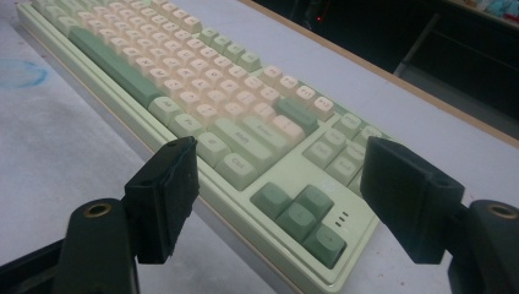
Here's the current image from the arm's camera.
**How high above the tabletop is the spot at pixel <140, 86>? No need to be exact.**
0.03 meters.

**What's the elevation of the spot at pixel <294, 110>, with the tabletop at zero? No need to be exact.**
0.03 meters.

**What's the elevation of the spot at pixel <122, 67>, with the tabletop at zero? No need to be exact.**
0.03 meters.

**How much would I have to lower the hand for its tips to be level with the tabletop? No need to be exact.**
0.07 meters.

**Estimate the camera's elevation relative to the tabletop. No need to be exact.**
0.15 meters.

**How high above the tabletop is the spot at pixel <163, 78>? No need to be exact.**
0.03 meters.

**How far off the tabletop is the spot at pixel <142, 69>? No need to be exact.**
0.03 meters.

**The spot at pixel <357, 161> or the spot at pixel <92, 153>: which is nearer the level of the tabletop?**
The spot at pixel <92, 153>.

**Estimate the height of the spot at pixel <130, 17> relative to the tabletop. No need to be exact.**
0.03 meters.

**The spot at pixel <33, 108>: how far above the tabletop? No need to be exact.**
0.00 meters.

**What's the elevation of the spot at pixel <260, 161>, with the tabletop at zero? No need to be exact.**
0.03 meters.

